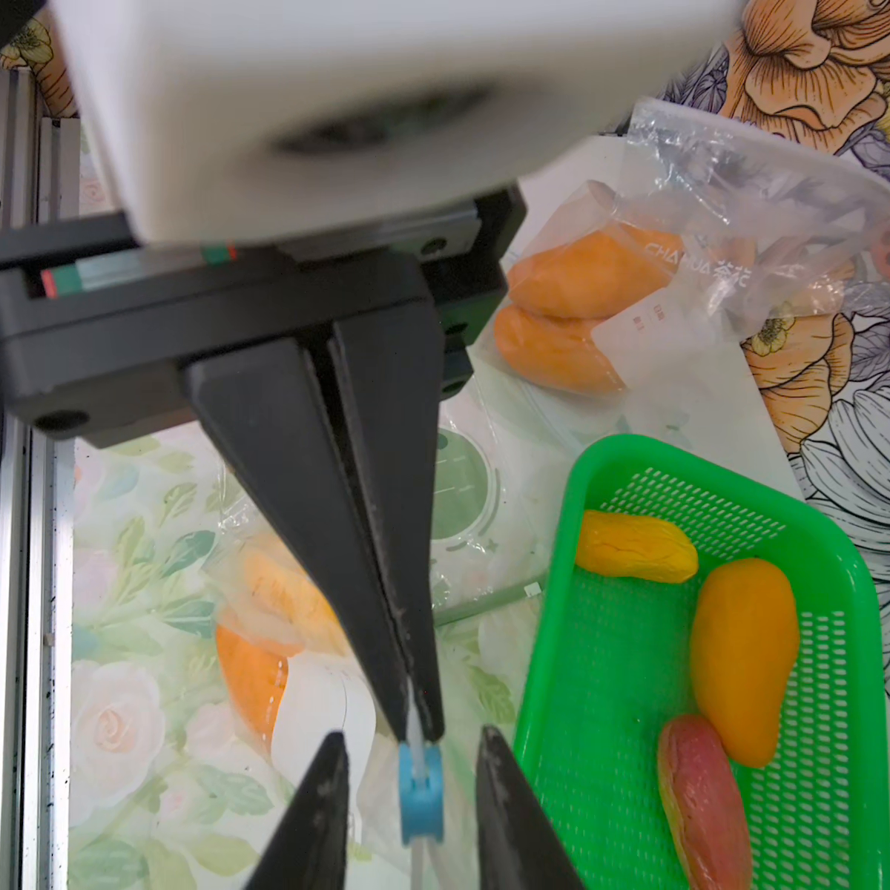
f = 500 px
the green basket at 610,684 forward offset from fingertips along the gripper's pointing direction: 239 millimetres
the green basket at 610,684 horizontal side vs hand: right
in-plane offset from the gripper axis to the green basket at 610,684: 166 millimetres right, 255 millimetres down
